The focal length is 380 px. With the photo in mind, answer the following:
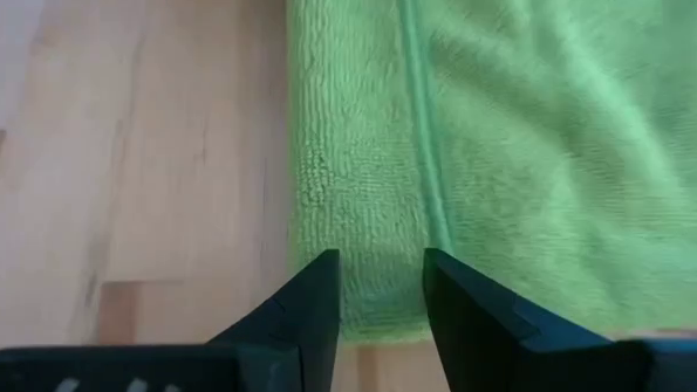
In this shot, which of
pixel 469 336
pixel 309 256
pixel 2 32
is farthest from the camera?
pixel 2 32

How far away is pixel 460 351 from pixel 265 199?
0.260 feet

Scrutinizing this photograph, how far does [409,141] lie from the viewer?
129 mm

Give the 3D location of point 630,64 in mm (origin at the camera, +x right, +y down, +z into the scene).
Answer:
(108, -50, 145)

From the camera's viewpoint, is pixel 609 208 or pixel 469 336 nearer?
pixel 469 336

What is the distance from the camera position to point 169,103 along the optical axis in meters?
0.14

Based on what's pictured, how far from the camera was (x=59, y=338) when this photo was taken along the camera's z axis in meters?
0.12

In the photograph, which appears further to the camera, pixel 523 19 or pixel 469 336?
pixel 523 19

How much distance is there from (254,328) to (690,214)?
0.476 ft

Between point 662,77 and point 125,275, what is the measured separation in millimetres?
205

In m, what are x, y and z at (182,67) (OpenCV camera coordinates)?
(-0.064, -0.050, 0.147)

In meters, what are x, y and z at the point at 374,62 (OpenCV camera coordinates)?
(0.009, -0.048, 0.138)

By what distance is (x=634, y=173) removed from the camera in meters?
0.13

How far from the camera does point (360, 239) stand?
0.12 m

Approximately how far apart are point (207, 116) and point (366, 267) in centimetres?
8.0

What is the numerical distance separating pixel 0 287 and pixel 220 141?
0.08 metres

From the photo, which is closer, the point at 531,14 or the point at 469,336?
the point at 469,336

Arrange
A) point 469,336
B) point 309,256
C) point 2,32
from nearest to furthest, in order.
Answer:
point 469,336 → point 309,256 → point 2,32

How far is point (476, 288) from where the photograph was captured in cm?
7.8

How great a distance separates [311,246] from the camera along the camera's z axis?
11.7 cm

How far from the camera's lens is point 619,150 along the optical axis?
0.13m

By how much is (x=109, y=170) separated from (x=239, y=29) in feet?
0.24

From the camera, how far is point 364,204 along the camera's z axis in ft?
0.40
